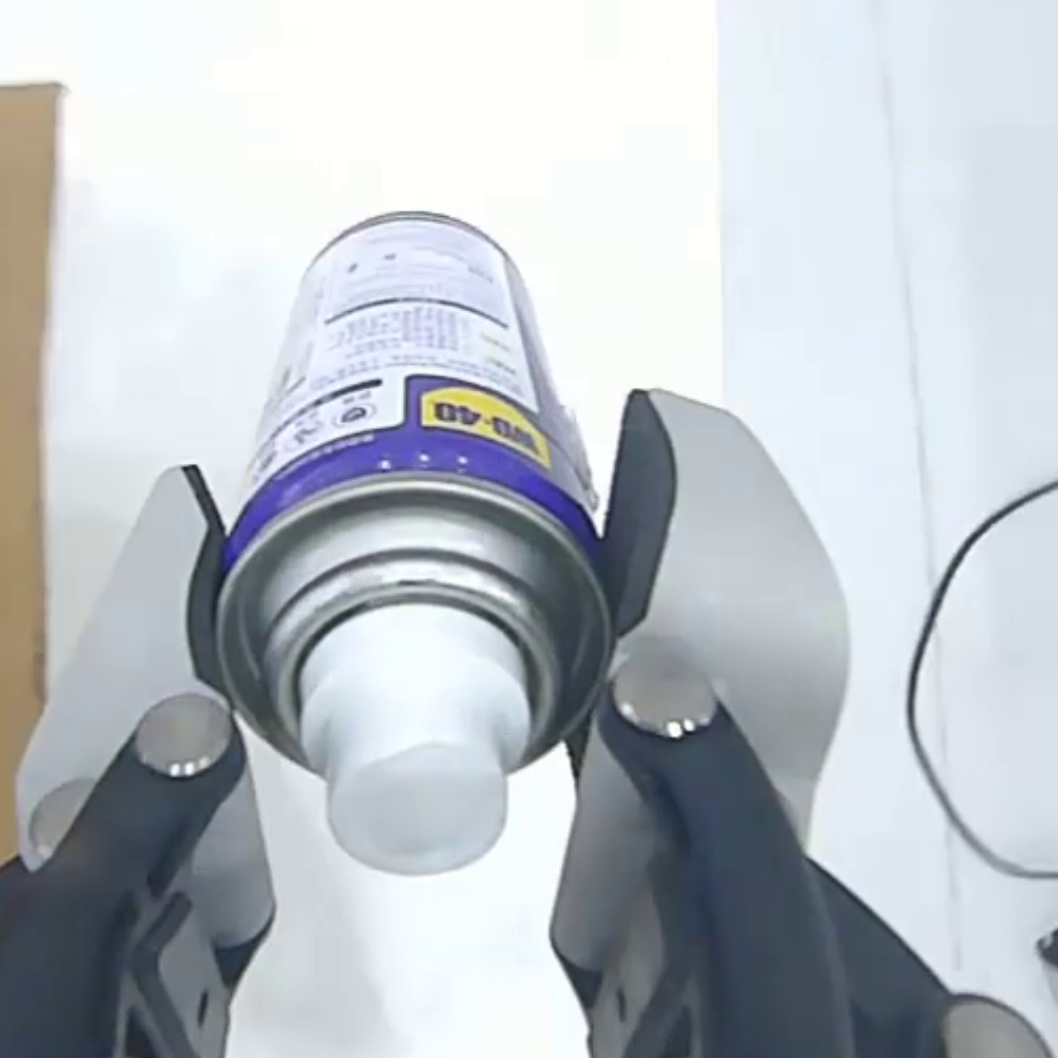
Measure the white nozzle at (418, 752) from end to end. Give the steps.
Actual size ≈ 2.5 cm
Edge pixels: (400, 604), (433, 870)
Size in the image = √((433 - 400)² + (870 - 604)²) = 268 px
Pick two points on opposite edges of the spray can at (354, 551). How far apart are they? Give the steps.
Actual size ≈ 3.9 cm
Edge pixels: (224, 571), (592, 516)
Size in the image = √((592 - 224)² + (571 - 516)²) = 372 px
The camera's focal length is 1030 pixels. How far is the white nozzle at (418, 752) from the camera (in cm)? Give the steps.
Distance from the camera = focal length × actual size / size in the image = 1030 × 2.5 / 268 = 9.6 cm
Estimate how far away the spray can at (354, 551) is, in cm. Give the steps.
Distance from the camera = focal length × actual size / size in the image = 1030 × 3.9 / 372 = 10.8 cm
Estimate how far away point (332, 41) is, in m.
0.412
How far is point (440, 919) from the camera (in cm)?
42.7
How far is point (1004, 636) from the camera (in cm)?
109.7
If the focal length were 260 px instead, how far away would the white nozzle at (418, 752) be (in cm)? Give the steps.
Distance from the camera = focal length × actual size / size in the image = 260 × 2.5 / 268 = 2.4 cm
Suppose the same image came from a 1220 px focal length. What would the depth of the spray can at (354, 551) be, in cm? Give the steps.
Distance from the camera = focal length × actual size / size in the image = 1220 × 3.9 / 372 = 12.8 cm
